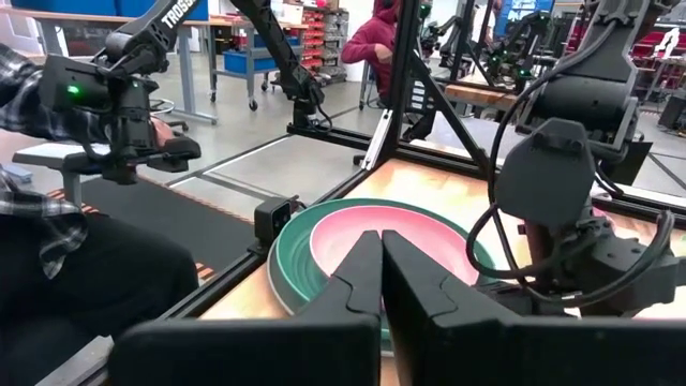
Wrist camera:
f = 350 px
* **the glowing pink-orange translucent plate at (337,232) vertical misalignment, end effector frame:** 0.15 m down
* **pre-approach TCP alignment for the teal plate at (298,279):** 0.06 m to the left, 0.16 m down
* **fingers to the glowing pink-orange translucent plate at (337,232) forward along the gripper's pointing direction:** 0.30 m
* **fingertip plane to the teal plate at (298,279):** 0.22 m
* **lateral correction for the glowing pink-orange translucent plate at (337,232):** left
